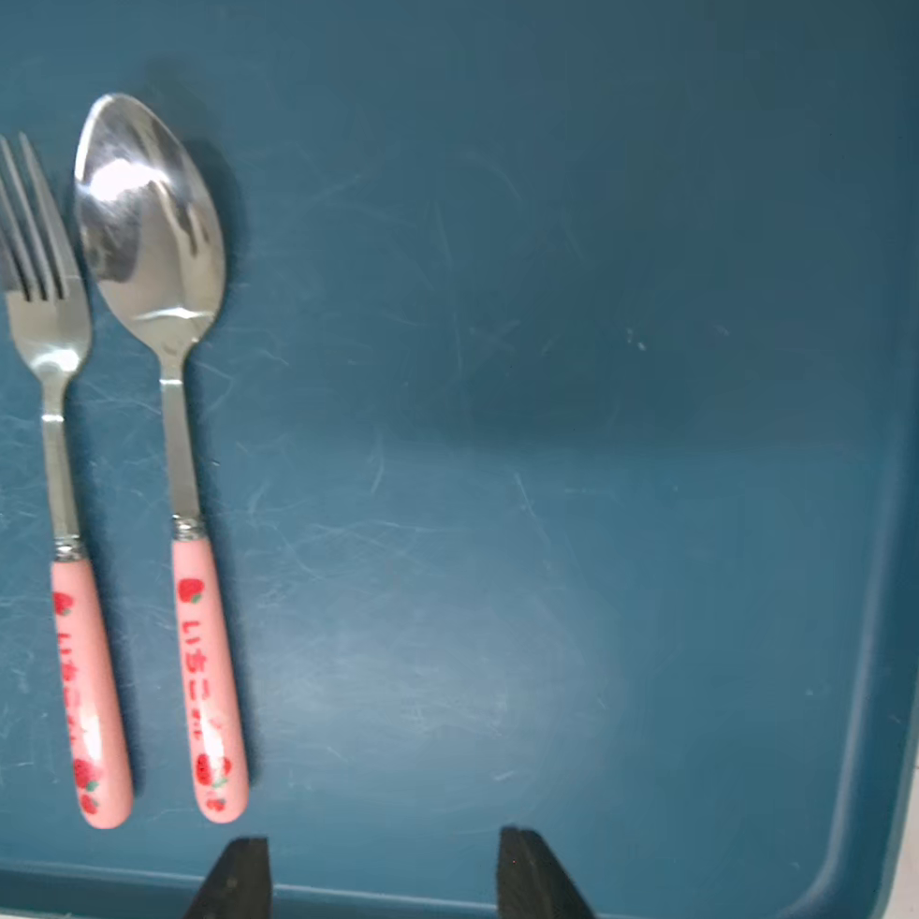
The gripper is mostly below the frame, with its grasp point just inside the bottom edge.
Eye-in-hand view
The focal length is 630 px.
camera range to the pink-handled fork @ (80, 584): 18.2 centimetres.
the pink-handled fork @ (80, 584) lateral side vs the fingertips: Left.
